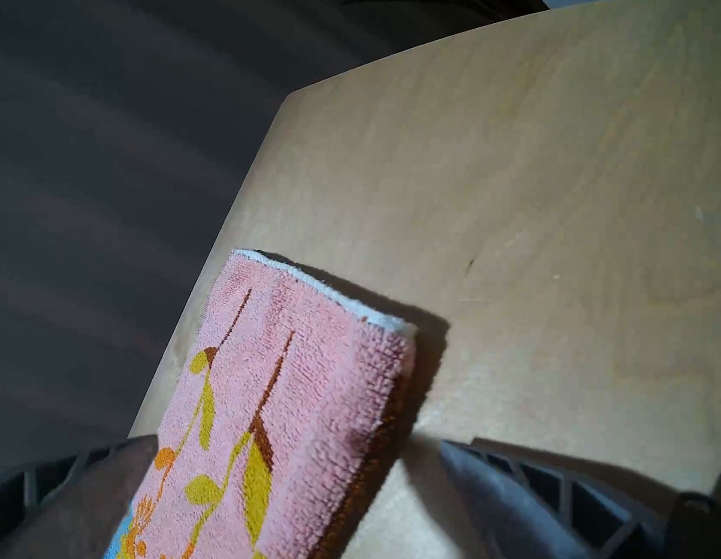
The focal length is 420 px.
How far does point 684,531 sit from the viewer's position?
0.050 m

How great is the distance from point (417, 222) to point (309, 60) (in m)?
0.920

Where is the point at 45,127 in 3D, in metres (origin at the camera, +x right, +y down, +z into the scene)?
(-0.651, -0.336, 0.769)

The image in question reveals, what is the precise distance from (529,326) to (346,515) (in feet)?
0.304

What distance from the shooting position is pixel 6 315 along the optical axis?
82.9cm

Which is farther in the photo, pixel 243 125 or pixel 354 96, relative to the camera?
pixel 243 125

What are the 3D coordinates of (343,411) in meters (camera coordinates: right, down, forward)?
(-0.005, 0.048, 0.151)

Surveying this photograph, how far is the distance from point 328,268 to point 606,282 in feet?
0.508

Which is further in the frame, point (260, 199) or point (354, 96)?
point (260, 199)

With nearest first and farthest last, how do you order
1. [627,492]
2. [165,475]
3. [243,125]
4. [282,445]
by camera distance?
[627,492] < [282,445] < [165,475] < [243,125]

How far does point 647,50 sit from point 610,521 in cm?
14.5

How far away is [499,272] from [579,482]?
0.085 metres

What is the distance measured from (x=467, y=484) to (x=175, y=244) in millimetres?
989

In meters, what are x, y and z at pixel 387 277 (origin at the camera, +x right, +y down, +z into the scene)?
(0.013, -0.001, 0.196)

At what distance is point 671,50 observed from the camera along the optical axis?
0.124 metres

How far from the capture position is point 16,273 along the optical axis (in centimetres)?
81.6

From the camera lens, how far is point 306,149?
0.358 metres

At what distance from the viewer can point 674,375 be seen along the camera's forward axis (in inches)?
3.67

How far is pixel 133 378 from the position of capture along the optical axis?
101.0cm

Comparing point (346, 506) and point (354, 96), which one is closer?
point (346, 506)

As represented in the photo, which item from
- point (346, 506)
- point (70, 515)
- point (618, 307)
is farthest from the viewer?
point (346, 506)

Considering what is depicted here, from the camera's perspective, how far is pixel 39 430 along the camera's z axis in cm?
93.2

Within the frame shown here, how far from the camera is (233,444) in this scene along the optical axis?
22.1 centimetres
